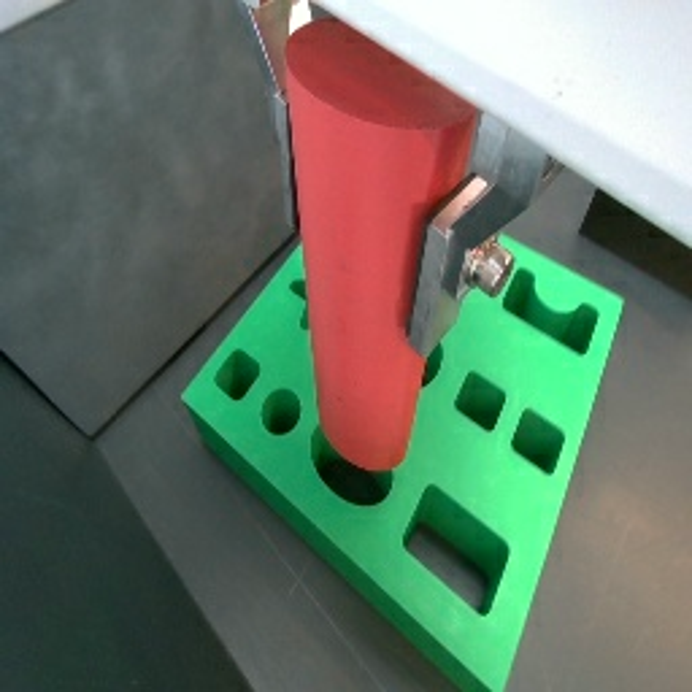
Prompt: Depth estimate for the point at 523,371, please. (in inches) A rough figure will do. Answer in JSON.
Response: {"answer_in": 11}

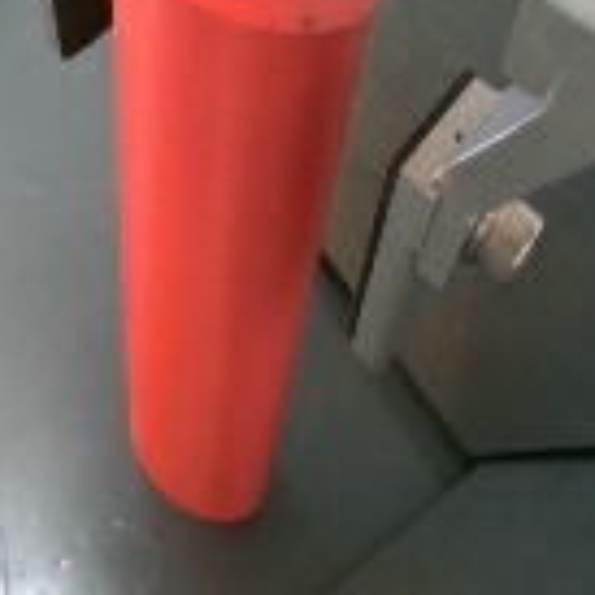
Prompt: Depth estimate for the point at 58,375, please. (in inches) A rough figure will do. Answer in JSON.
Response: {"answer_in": 10}

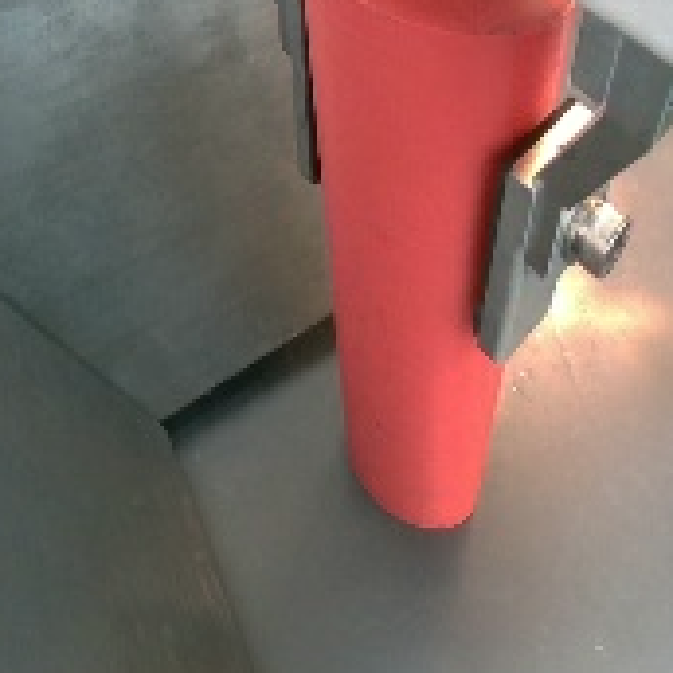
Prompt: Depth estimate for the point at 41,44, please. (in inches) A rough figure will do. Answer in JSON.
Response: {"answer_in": 9}

